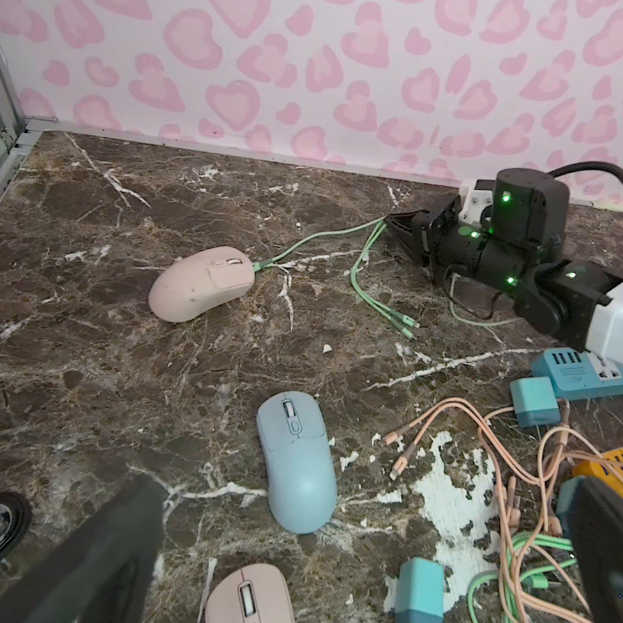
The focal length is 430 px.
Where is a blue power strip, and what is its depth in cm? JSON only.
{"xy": [585, 376], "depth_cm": 49.6}
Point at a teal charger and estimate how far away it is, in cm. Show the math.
Pixel: (419, 586)
Edges: (396, 597), (442, 598)
Size in the image = √((442 - 396)² + (598 - 597)²) = 46 px
Real size ≈ 3.5 cm
Distance = focal length · real size / size in the image = 430 · 3.5 / 46 = 32.7 cm
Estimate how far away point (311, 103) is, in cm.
62.2
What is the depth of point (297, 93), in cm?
60.7
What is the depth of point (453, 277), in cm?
57.8
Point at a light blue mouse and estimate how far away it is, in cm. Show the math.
Pixel: (300, 472)
Edges: (266, 466), (331, 457)
Size in the image = √((331 - 266)² + (466 - 457)²) = 66 px
Real size ≈ 5.4 cm
Distance = focal length · real size / size in the image = 430 · 5.4 / 66 = 35.2 cm
